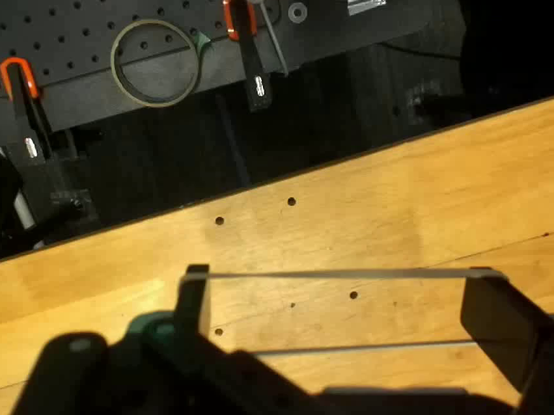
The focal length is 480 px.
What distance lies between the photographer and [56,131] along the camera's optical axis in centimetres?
55.7

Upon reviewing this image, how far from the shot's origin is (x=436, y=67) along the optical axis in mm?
1494

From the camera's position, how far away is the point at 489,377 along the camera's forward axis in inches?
23.28

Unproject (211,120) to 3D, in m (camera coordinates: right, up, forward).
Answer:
(-0.207, 0.274, 1.489)

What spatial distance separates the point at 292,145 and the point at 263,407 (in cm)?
146.1

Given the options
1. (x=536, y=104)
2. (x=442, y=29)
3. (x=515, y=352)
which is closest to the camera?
(x=515, y=352)

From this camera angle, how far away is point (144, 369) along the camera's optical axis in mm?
108

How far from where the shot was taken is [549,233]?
54.8 cm

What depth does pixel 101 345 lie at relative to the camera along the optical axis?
0.352 ft

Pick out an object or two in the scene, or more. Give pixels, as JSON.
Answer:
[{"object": "rubber band", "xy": [351, 273]}]

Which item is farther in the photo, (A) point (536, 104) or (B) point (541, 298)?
(B) point (541, 298)

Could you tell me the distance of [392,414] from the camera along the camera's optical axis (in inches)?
3.58

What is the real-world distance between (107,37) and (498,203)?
1.525 feet

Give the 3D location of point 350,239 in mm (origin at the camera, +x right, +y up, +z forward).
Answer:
(81, -35, 533)

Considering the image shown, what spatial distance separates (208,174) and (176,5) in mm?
1028

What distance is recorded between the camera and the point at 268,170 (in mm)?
1539

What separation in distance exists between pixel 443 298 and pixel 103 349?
51.3 centimetres

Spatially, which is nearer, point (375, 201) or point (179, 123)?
point (375, 201)
